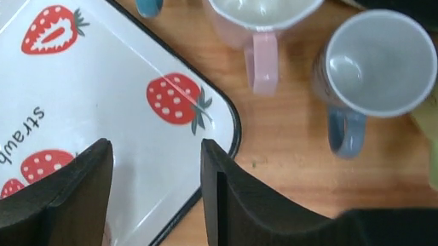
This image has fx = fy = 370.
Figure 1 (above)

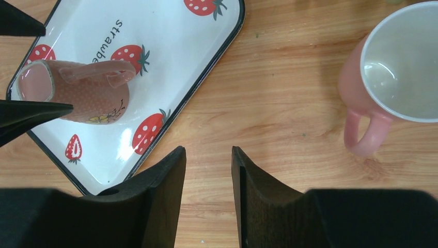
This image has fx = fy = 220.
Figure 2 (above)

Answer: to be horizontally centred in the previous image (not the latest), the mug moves left.
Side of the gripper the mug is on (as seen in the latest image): left
